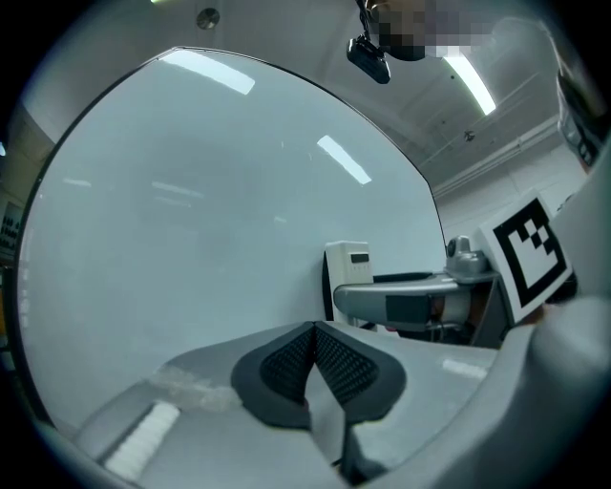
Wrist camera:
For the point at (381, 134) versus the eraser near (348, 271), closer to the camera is the eraser near (348, 271).
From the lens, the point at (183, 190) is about 5.1 inches away.
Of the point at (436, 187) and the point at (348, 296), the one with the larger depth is the point at (436, 187).
